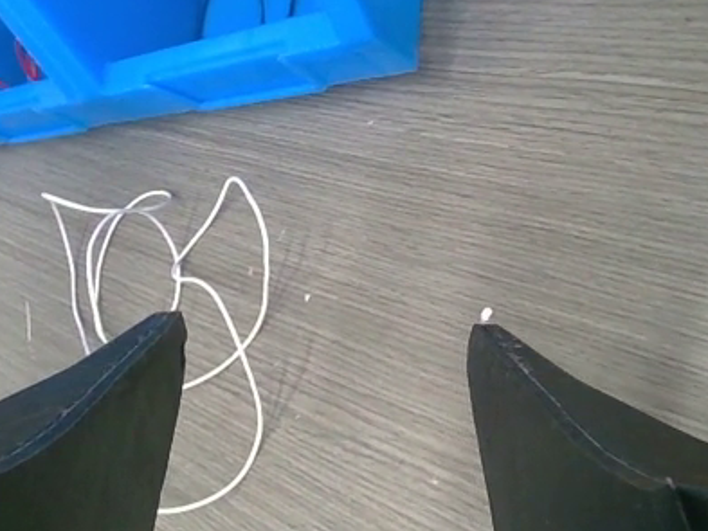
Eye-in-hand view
(1) Estimate how far from the lens point (x=480, y=299) is.
Solution: 25.8 centimetres
(2) Estimate how far from the lens point (x=253, y=9) is.
Solution: 33.9 centimetres
(3) Estimate how far from the lens point (x=130, y=395) is.
Solution: 11.2 centimetres
(4) Estimate how far from the lens point (x=42, y=445) is.
Solution: 8.0 centimetres
